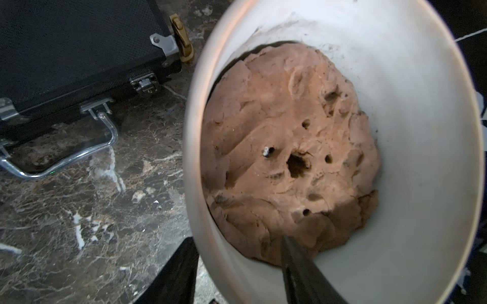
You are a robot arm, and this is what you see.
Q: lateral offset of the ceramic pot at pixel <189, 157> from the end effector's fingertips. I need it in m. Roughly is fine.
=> 0.02 metres to the left, roughly.
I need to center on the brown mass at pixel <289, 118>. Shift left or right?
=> Hmm, right.
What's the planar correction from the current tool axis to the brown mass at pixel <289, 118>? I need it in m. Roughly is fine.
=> You'd move 0.04 metres to the right and 0.05 metres up.
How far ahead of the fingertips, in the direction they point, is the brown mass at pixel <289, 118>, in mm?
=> Estimated 62 millimetres.
